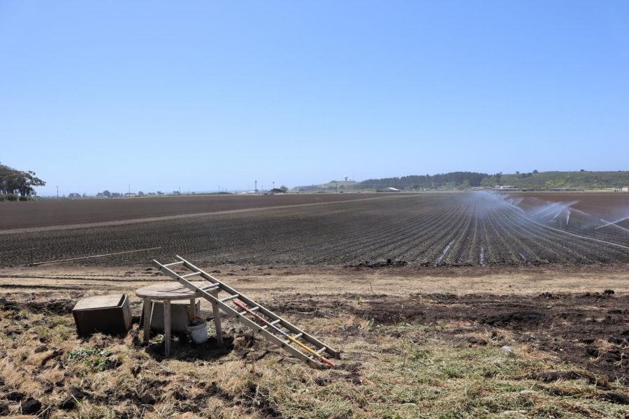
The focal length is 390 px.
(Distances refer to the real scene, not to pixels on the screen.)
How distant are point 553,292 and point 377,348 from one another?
6.28 metres

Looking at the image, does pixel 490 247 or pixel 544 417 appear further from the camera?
pixel 490 247

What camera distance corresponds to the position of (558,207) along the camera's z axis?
48.7 metres

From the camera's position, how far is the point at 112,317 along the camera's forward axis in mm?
6660

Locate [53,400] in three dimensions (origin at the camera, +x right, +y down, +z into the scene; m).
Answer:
(-2.94, 2.15, 4.38)

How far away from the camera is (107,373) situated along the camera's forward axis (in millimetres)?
5109

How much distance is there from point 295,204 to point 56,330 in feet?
195

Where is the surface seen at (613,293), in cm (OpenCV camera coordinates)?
(724, 204, 939)

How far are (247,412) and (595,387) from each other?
156 inches

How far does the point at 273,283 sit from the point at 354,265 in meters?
4.37

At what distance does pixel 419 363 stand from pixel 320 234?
62.7 feet

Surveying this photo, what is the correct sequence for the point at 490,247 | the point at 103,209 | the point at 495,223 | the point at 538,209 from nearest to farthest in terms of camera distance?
1. the point at 490,247
2. the point at 495,223
3. the point at 538,209
4. the point at 103,209

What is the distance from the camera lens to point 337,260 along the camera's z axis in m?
15.6

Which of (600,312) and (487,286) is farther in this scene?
(487,286)

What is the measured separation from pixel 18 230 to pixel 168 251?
724 inches

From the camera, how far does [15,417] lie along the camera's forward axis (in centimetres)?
396

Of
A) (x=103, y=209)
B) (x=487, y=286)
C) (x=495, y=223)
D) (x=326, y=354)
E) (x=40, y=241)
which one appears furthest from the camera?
(x=103, y=209)

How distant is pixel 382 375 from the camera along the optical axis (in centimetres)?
493

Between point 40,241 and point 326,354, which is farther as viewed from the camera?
point 40,241

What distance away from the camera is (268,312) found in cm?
647

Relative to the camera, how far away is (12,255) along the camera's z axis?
17516 millimetres

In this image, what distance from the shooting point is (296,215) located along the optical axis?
41.2 m

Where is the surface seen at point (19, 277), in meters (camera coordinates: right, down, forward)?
(-9.36, 2.16, 12.31)
